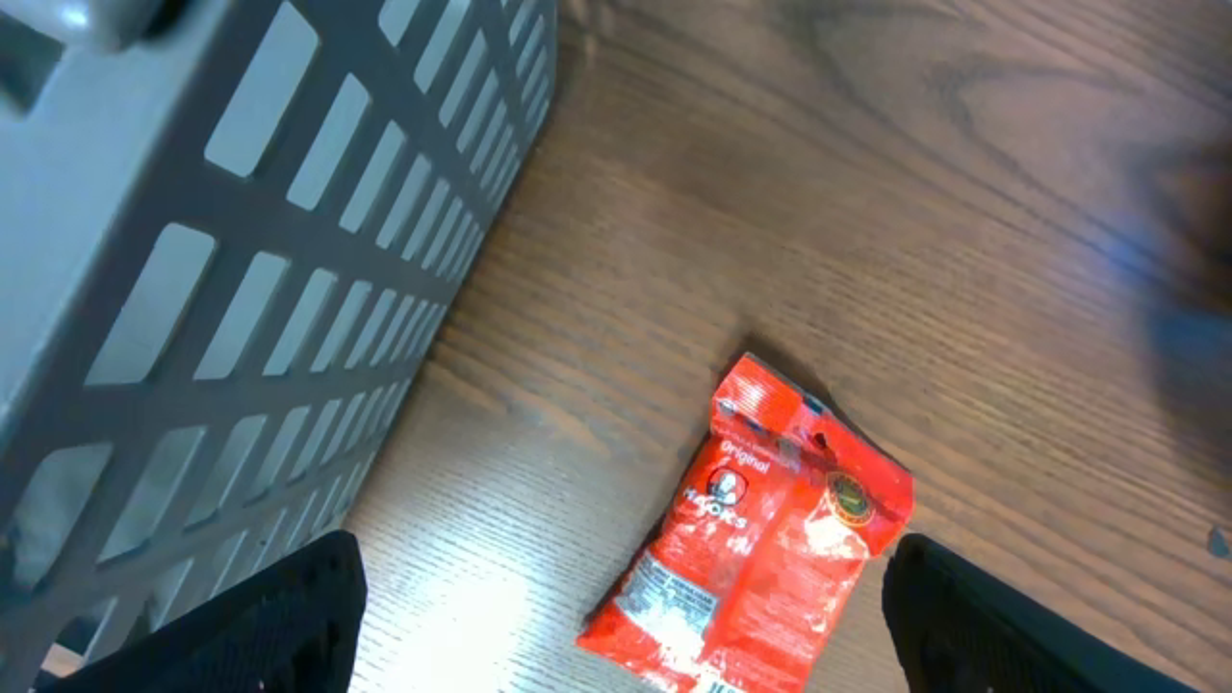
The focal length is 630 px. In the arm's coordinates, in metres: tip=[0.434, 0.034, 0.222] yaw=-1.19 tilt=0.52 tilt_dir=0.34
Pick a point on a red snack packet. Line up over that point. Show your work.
Red snack packet: at (790, 509)
Going straight down, the gripper lands at: (607, 442)
Offset right in the image ≈ 0.085 m
Offset up in the image ≈ -0.028 m
Image right, in the arm's axes = (cos(yaw), sin(yaw)) = (cos(-1.19), sin(-1.19)) = (0.372, -0.928)
Image up, in the arm's axes = (-sin(yaw), cos(yaw)) = (0.928, 0.372)
Move = offset right × image right + offset up × image up = 0.085 × (0.372, -0.928) + (-0.028) × (0.928, 0.372) = (0.006, -0.089) m
Goal = tip + move = (0.434, 0.034) + (0.006, -0.089) = (0.440, -0.055) m
Length of the move = √(0.006² + (-0.089)²) = 0.089 m
Lined up before the move (within 0.02 m)? 0.089 ≥ 0.02, so no
